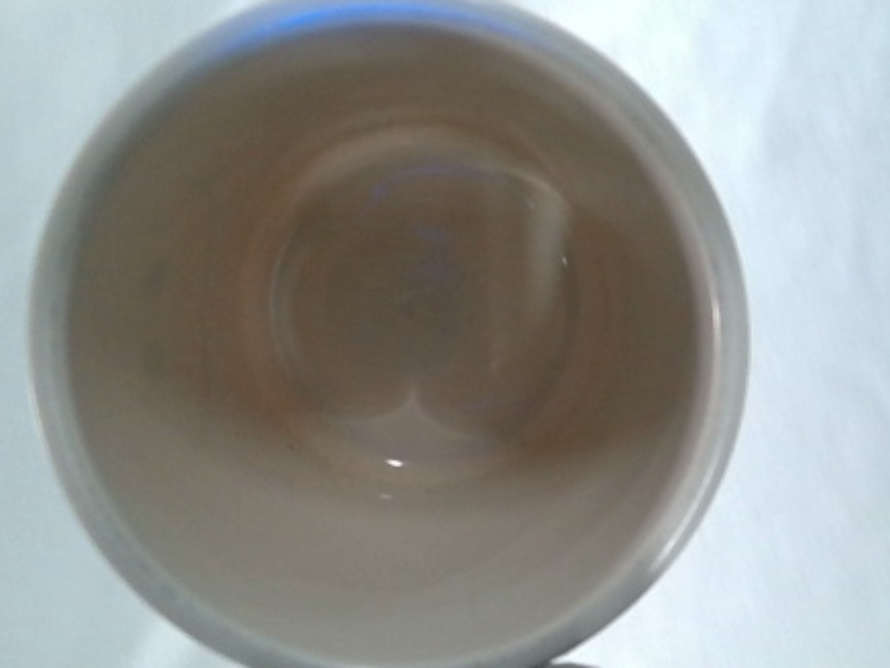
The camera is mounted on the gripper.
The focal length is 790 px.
**Question:** Width of the white mug seen at (x=390, y=332) please.
a: 0.229 meters b: 0.114 meters c: 0.057 meters
**Answer:** b

